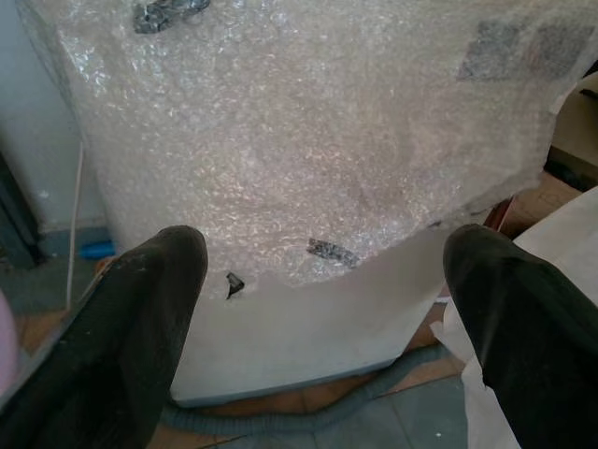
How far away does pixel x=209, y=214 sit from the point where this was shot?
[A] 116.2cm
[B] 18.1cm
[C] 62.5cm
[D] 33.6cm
D
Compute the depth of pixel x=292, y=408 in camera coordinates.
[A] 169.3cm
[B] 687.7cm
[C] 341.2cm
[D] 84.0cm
D
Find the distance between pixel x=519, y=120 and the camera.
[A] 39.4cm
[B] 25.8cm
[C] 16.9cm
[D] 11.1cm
A
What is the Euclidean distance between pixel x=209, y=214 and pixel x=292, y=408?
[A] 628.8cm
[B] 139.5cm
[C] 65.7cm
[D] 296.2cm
C
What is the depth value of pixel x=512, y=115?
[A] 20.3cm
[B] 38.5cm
B
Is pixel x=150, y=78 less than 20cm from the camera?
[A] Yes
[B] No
B
